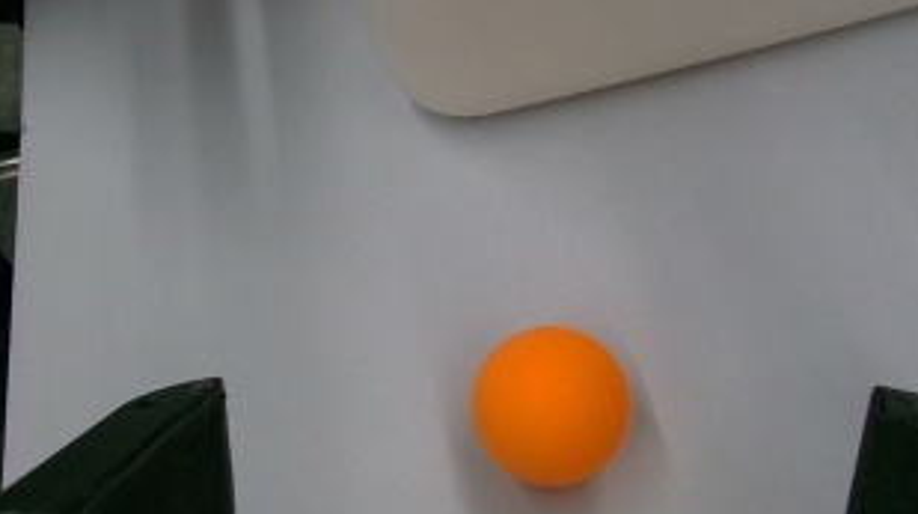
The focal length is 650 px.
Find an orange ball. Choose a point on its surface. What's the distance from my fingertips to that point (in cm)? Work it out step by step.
Where the fingertips would meet: pixel (524, 403), depth: about 11.2 cm
Orange ball: pixel (551, 405), depth: about 14.4 cm
Forward = object depth - fingertip depth = 14.4 - 11.2 = 3.2 cm
Right of the fingertips: about 0.9 cm
Down from the fingertips: about 0.3 cm
Total distance = sqrt(forward^2 + right^2 + down^2) = sqrt(3.2^2 + 0.9^2 + 0.3^2) = 3.3 cm
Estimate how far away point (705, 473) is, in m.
0.171
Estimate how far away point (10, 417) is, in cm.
19.8
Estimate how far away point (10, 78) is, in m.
1.146
